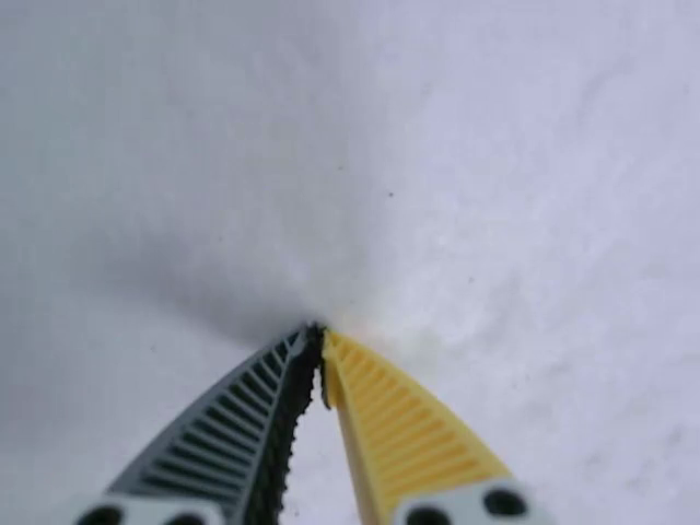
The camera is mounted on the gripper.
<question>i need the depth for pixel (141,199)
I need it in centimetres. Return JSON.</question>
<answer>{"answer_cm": 13.4}</answer>
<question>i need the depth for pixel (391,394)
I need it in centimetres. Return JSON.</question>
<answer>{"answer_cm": 10.4}</answer>
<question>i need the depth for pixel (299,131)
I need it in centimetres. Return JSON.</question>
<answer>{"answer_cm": 13.0}</answer>
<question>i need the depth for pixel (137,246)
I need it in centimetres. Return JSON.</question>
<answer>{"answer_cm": 13.8}</answer>
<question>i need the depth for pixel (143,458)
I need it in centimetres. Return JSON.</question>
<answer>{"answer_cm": 8.3}</answer>
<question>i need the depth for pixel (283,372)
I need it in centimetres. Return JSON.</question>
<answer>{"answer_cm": 10.9}</answer>
